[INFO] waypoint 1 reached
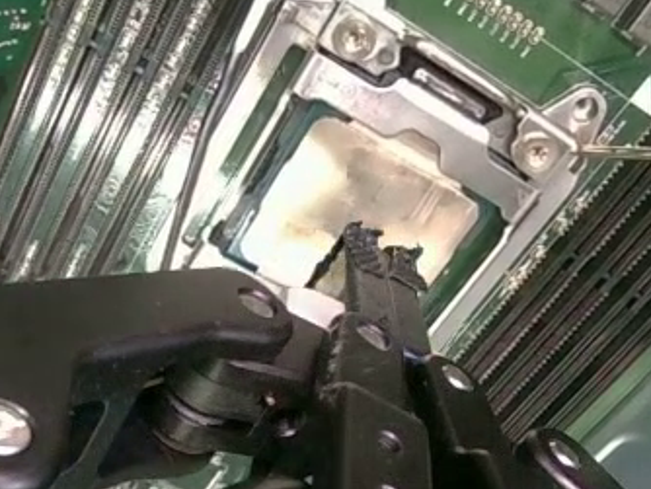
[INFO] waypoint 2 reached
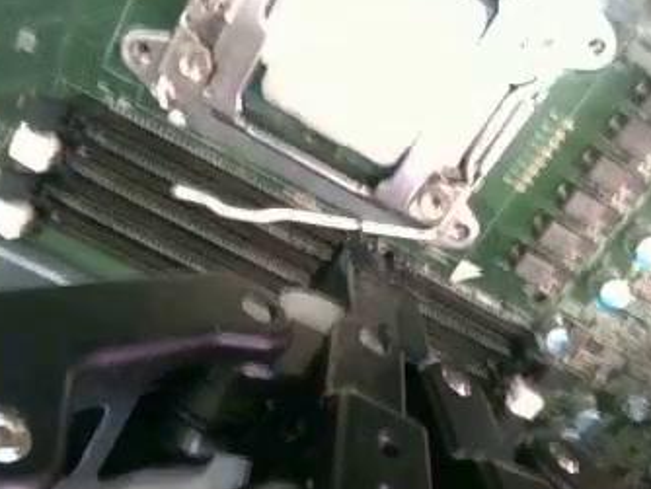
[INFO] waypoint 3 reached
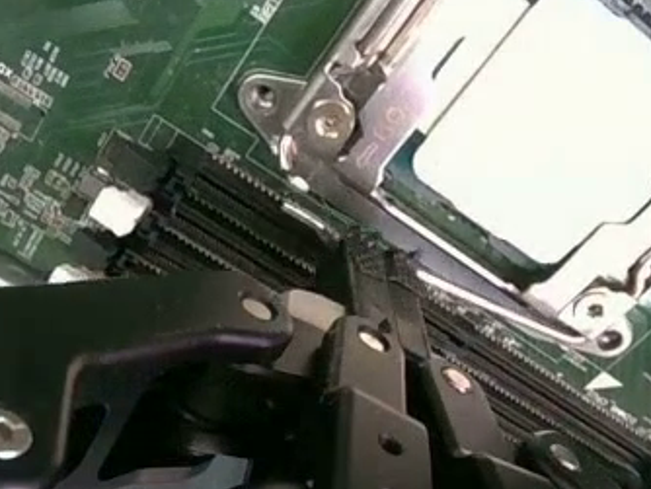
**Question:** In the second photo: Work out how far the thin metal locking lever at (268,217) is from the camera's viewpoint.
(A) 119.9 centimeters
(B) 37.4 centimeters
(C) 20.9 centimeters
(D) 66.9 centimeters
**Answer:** (C)

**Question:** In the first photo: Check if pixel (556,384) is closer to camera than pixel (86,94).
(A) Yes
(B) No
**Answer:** (B)

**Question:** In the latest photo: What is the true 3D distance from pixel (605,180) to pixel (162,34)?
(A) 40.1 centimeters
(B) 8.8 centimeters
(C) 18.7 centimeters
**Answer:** (B)

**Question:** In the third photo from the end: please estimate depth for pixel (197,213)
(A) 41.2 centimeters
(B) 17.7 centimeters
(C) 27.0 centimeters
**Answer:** (B)

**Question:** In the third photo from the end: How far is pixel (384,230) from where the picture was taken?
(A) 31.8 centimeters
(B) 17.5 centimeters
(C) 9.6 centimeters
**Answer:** (B)

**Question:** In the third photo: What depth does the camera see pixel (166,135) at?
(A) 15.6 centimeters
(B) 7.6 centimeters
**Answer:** (A)

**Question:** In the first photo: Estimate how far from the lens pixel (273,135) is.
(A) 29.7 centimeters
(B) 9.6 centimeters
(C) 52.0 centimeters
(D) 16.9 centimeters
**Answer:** (D)

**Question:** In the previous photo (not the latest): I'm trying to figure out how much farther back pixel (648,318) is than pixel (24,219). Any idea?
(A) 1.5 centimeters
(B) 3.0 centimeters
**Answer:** (B)

